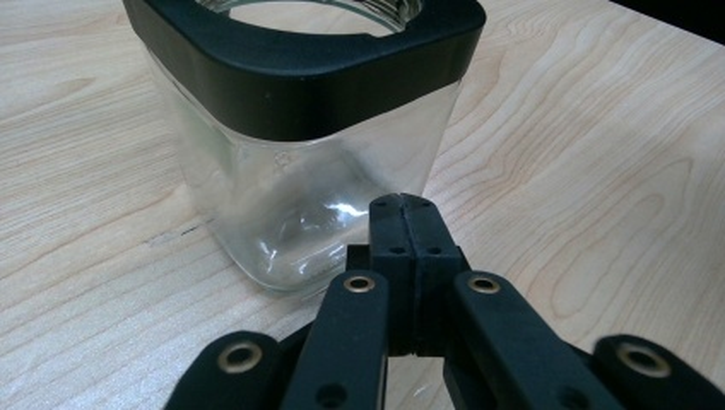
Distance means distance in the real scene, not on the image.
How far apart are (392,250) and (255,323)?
0.129 m

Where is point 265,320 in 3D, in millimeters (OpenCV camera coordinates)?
(-50, 59, 190)

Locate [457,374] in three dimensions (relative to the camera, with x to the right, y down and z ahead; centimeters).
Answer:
(1.8, 3.3, 7.1)

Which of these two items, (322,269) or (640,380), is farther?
(322,269)

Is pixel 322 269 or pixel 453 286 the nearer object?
pixel 453 286

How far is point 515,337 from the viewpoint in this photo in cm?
5.9

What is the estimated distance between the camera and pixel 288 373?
0.062m

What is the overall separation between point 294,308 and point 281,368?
0.463 ft

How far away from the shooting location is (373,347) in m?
0.057

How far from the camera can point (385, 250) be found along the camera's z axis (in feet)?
0.282

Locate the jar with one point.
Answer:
(300,146)

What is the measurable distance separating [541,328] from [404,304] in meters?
0.030

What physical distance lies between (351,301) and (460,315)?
0.021m

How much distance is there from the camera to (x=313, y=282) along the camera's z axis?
206mm

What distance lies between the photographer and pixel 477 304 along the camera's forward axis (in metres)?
0.068

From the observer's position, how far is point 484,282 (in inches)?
2.99

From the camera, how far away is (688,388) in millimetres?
51
